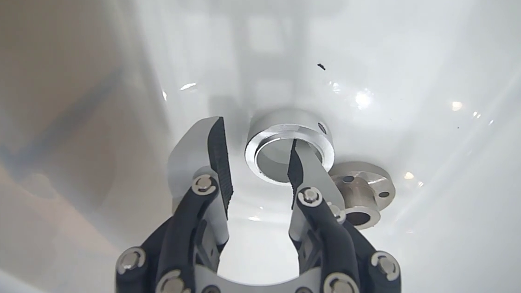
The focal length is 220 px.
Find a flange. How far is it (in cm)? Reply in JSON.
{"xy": [271, 136], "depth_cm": 11.8}
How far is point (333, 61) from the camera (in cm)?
9.9
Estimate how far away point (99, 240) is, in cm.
9.4
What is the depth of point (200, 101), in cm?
12.1
